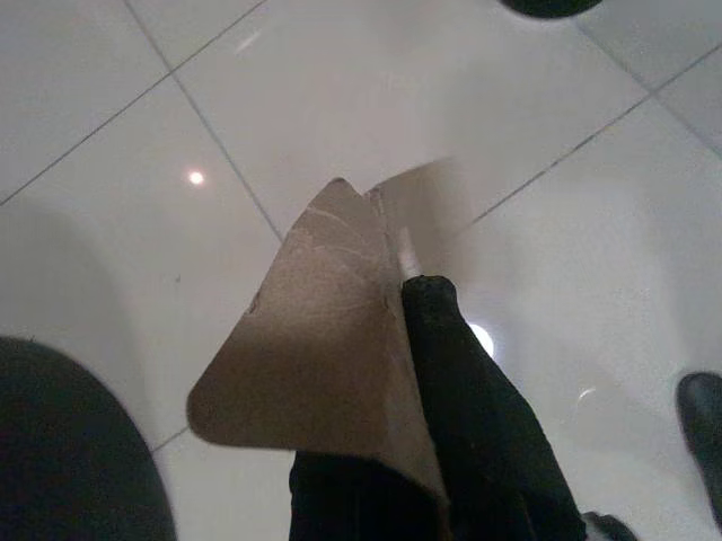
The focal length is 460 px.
Prompt: Find the real distance, not the image one, between the brown cardboard scrap located at (315,337) and pixel (588,245). I need it in mm.
Response: 591 mm

Prompt: Is pixel (693,62) more in the foreground than the brown cardboard scrap located at (315,337)? Write 1 for yes and 0 for no.
Response: 0

Prompt: Compute the depth of pixel (253,240) in camera coordinates. I need it in mm.
Response: 660 mm

